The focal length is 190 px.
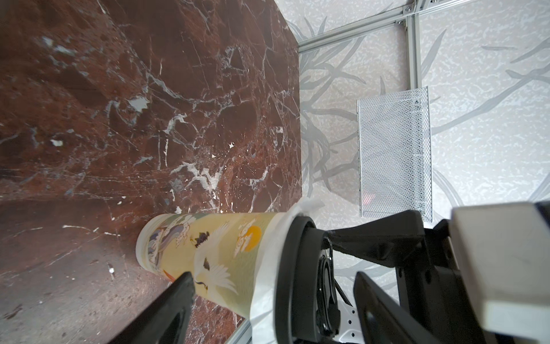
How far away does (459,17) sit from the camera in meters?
0.572

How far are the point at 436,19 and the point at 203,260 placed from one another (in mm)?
875

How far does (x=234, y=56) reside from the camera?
36.3 centimetres

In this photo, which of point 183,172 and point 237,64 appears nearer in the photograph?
point 183,172

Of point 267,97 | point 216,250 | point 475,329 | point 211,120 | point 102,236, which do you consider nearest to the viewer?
point 475,329

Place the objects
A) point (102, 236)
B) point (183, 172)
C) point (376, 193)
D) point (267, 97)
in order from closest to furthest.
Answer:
point (102, 236)
point (183, 172)
point (267, 97)
point (376, 193)

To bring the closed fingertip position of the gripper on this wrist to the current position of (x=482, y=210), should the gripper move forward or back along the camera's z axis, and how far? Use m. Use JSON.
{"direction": "back", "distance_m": 0.028}

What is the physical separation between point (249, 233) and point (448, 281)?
0.124 metres

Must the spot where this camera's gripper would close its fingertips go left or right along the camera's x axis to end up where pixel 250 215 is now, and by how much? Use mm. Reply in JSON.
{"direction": "left", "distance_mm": 20}

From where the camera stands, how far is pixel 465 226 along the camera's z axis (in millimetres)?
68

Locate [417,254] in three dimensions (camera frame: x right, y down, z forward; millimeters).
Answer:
(112, 61, 150)

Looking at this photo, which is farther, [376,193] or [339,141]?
[339,141]

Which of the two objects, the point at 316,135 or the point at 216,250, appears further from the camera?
the point at 316,135

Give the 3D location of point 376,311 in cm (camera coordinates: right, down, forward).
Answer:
(4.1, 5.2, 7.7)

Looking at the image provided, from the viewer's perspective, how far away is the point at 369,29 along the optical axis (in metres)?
0.668

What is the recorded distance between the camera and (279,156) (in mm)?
539

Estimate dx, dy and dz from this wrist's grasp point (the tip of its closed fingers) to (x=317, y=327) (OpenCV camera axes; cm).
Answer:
(2.6, 3.8, 2.1)

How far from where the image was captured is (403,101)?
0.585 m

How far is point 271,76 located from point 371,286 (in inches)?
20.21

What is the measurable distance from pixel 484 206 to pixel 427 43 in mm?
784

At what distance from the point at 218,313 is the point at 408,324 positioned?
32.2 centimetres

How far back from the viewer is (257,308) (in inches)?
4.34

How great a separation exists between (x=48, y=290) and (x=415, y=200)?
0.731 m

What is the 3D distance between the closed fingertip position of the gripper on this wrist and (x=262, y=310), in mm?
29

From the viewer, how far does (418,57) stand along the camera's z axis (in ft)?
1.992

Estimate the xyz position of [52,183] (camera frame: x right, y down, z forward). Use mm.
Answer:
(-171, 9, 149)

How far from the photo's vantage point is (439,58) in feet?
1.954
